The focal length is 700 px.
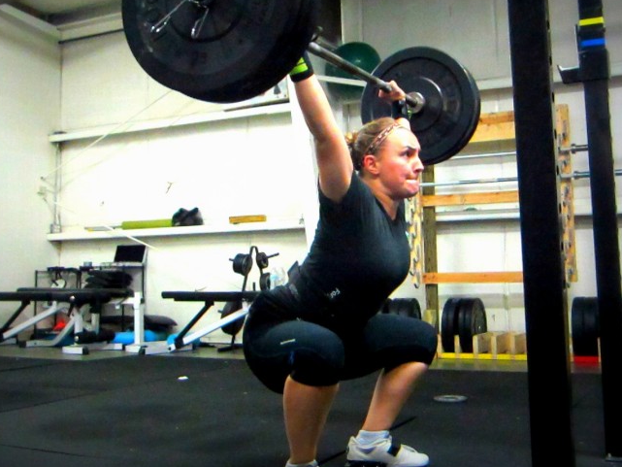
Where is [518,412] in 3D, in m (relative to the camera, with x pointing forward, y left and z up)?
(2.80, -0.79, -0.68)

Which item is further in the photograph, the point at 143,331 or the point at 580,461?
the point at 143,331

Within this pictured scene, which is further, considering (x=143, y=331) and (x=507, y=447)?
(x=143, y=331)

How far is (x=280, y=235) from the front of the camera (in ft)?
20.5

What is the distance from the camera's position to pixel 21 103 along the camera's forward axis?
22.9ft

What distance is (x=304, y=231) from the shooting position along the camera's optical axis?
6.17 metres

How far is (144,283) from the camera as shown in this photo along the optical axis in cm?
677

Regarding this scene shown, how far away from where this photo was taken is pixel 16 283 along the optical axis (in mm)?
6880

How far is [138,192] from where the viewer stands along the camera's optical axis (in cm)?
698

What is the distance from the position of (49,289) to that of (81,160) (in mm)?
2099

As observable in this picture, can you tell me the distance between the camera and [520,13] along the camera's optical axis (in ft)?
3.75

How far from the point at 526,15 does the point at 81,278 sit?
6.55 meters

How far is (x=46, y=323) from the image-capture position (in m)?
7.20

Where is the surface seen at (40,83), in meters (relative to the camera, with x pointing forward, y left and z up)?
(7.21, 2.85, 1.58)

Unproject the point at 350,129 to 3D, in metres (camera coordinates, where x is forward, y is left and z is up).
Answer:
(6.08, -0.34, 0.90)

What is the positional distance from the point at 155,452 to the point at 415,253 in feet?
10.7

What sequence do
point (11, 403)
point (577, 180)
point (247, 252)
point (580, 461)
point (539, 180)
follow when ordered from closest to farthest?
point (539, 180) < point (580, 461) < point (11, 403) < point (577, 180) < point (247, 252)

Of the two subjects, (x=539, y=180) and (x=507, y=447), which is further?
(x=507, y=447)

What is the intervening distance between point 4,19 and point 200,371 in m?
4.48

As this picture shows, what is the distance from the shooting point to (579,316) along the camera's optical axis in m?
4.52

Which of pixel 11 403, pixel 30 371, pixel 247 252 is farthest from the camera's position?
pixel 247 252

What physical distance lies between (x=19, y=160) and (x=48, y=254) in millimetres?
1030

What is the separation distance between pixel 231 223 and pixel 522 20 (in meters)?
5.26
